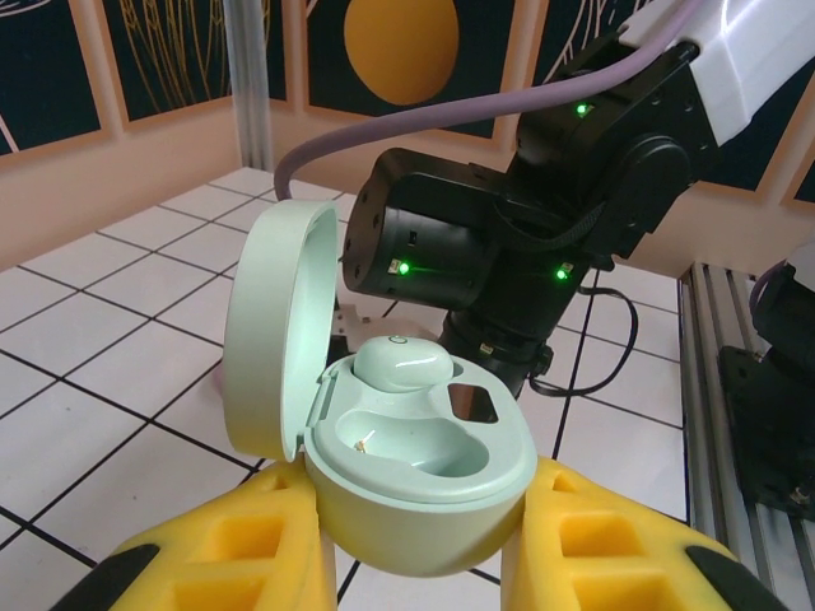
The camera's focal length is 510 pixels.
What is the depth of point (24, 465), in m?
0.353
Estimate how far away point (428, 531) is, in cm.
7.1
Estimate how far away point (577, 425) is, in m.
0.429
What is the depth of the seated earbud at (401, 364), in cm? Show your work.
True size ≈ 2.0 cm
Edge pixels: (353, 364), (452, 364)
Apparent size = 452 - 353 = 99 px
Depth = focal length × true size / apparent size = 510 × 2.0 / 99 = 10.3 cm
